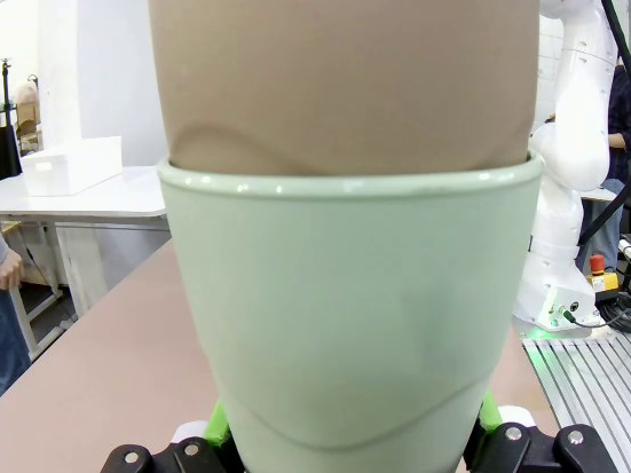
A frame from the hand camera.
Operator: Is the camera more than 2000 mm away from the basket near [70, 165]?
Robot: no
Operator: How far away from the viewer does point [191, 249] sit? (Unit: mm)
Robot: approx. 69 mm
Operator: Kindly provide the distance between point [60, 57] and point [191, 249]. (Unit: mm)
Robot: approx. 2156 mm
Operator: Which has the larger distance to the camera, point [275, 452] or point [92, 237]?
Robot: point [92, 237]
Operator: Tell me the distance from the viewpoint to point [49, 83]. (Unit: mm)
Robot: approx. 1667 mm
